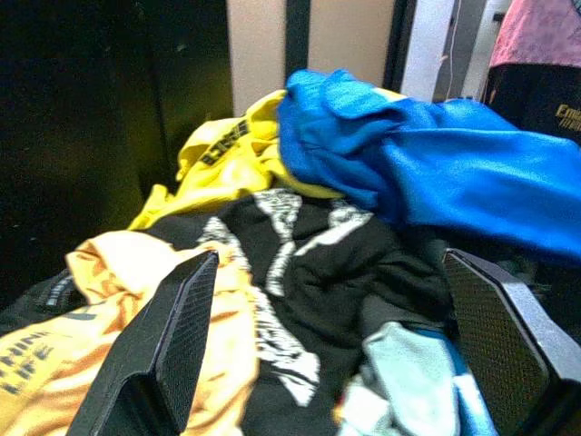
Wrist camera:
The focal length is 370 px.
1. Camera-to-spot at pixel (134, 208) range? (in centimetres) Digits only.
37.9
2. Camera-to-spot at pixel (487, 396) range? (in centimetres) Digits only.
8.3
3. Camera-to-spot at pixel (338, 252) range? (in centimetres) Digits only.
25.9
4. Camera-to-spot at pixel (213, 243) range? (in centimetres) Digits only.
28.3
5. Camera-to-spot at pixel (116, 24) range? (in centimetres) Digits only.
31.1
6. Camera-to-spot at pixel (334, 35) range? (in centimetres) Digits only.
81.4
7. Can you tell if the spot at pixel (332, 267) is more than 51 cm away from the camera? True or false?
False.
